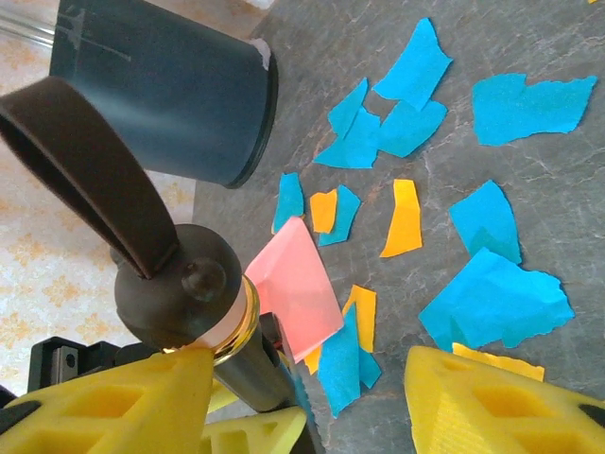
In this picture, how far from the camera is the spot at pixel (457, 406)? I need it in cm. 6.3 centimeters.
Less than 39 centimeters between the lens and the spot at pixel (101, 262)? No.
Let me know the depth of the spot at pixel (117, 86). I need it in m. 0.424 meters.
